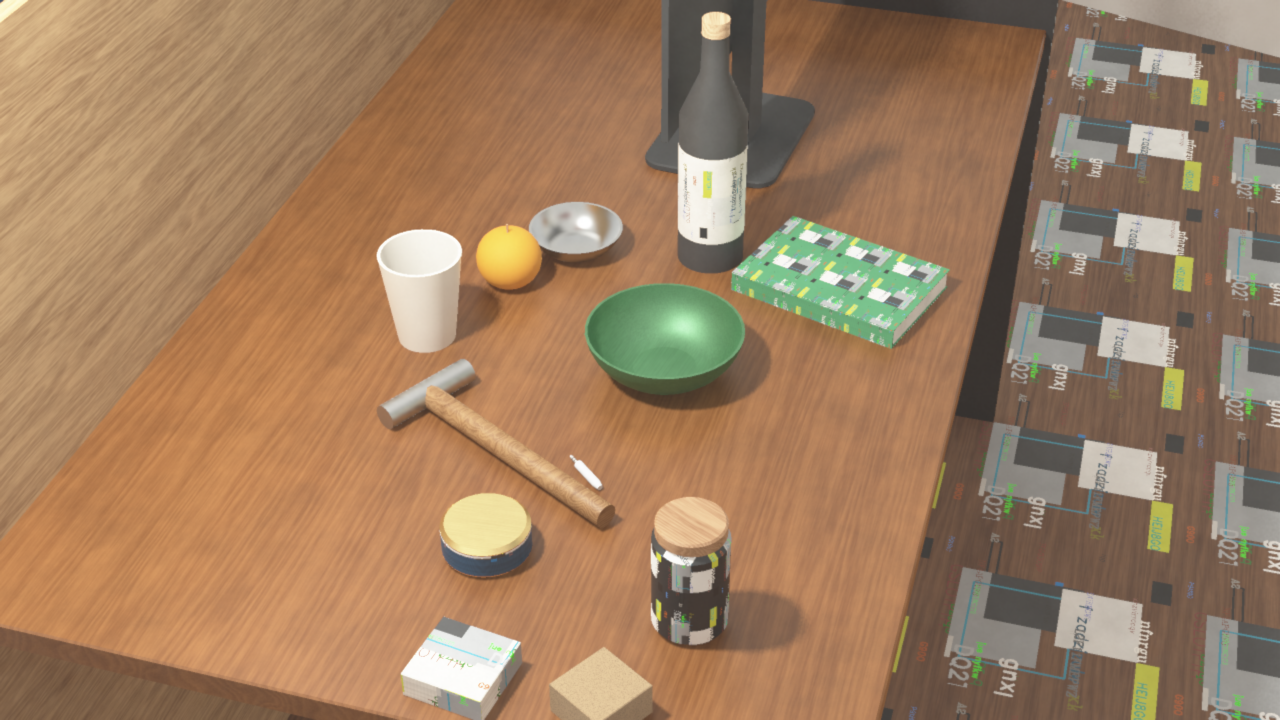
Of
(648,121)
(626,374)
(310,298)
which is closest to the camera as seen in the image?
(626,374)

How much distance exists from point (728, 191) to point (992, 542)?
980 mm

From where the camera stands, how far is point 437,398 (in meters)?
1.801

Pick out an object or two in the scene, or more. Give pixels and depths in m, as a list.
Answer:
- plug (587, 473): 1.733 m
- cup (422, 296): 1.845 m

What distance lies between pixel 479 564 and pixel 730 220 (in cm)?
56.0

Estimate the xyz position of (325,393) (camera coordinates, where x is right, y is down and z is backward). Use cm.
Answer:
(-32.9, 3.5, -184.7)

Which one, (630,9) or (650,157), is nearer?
(650,157)

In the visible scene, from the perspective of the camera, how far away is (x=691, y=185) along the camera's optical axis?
195.6 centimetres

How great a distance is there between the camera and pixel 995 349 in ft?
9.309

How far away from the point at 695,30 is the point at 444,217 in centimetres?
37.7

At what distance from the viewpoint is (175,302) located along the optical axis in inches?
75.59

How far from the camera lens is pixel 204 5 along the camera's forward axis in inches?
73.64

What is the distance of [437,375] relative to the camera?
1.828 m

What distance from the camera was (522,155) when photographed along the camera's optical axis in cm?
222.6

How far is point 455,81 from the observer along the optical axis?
2379 mm

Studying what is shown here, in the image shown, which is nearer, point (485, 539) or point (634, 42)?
point (485, 539)

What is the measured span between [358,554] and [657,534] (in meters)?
0.318

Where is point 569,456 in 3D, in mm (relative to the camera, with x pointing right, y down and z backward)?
(-70, 96, -1766)
